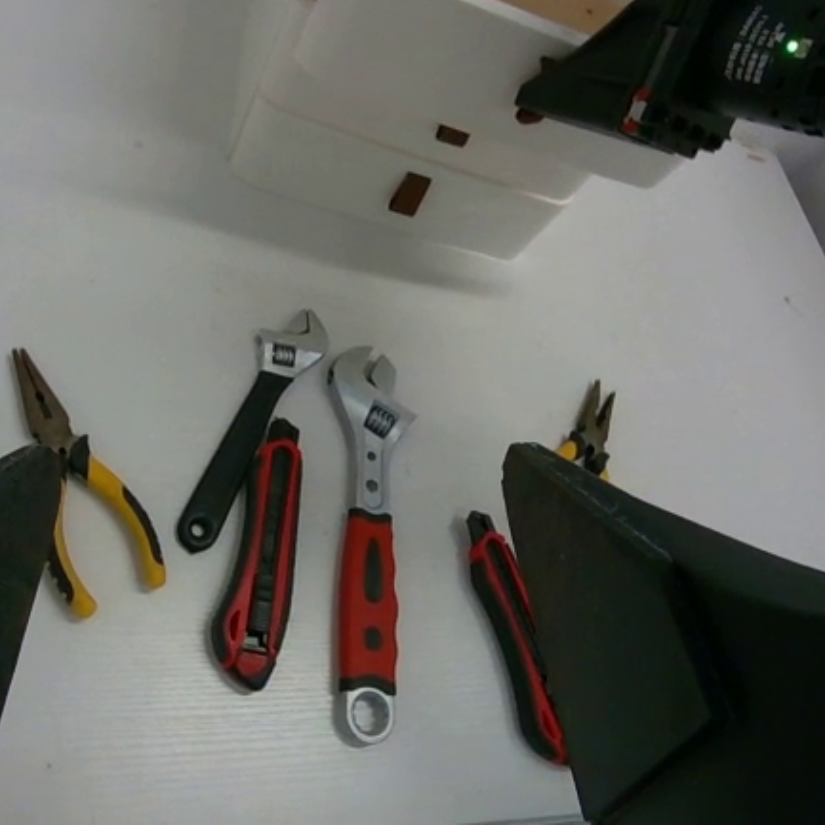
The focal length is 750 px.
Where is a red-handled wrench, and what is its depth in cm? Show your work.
Position in the image: (376, 420)
Endpoints: (369, 349), (382, 737)
Apparent size = sqrt((382 - 369)^2 + (737 - 349)^2) = 388 px
Physical size: about 24.7 cm
Depth = focal length * physical size / apparent size = 750 * 24.7 / 388 = 47.7 cm
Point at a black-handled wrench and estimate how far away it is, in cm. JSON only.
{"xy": [292, 349], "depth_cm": 50.4}
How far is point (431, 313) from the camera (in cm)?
57.8
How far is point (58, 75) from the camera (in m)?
0.558
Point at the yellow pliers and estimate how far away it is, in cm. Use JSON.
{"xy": [46, 416], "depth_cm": 42.3}
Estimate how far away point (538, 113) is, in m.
0.436
